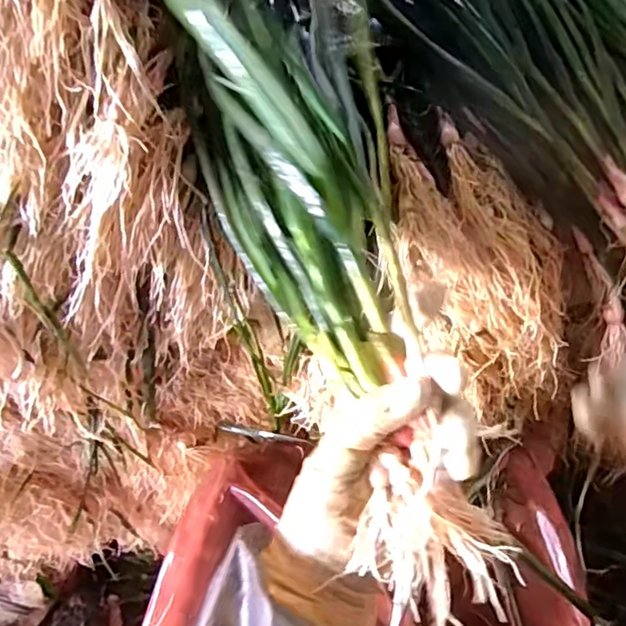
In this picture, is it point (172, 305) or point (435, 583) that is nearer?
point (435, 583)

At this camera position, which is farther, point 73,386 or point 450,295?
point 73,386

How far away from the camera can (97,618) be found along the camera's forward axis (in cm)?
80.2

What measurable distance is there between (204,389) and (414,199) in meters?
0.26

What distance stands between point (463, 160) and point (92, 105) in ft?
0.78

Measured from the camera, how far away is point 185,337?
443 millimetres

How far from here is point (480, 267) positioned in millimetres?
385

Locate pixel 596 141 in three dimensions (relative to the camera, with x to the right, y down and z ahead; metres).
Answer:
(0.206, -0.124, 0.410)

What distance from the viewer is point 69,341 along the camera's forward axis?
42.5 centimetres

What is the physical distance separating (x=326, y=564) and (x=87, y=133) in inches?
10.58

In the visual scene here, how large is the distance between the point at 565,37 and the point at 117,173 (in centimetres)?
33.6

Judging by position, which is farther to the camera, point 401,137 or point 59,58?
point 401,137

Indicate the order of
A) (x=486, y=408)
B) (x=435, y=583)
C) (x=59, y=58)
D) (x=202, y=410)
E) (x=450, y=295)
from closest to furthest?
(x=435, y=583), (x=59, y=58), (x=450, y=295), (x=486, y=408), (x=202, y=410)

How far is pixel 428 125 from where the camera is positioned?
0.43 meters

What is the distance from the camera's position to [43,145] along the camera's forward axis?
0.35m

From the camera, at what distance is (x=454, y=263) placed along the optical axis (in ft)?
1.26

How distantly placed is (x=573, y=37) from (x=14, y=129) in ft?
1.26

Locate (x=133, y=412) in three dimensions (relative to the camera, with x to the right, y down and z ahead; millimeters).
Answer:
(-162, 92, 545)

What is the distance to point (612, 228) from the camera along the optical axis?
1.357ft

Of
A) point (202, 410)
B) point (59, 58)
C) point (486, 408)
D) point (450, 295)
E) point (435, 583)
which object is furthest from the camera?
point (202, 410)

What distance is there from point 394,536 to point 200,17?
27.9 centimetres

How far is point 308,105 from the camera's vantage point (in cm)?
32.0

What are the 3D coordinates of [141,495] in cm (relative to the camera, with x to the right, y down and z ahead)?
(-19.5, 20.9, 67.8)
